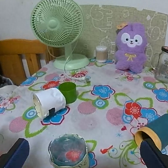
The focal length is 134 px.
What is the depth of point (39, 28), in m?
0.452
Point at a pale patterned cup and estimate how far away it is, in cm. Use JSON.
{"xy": [68, 157], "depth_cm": 18.8}
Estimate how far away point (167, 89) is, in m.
0.444
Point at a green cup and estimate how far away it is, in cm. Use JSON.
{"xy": [68, 92], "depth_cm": 37.1}
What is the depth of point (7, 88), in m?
0.701
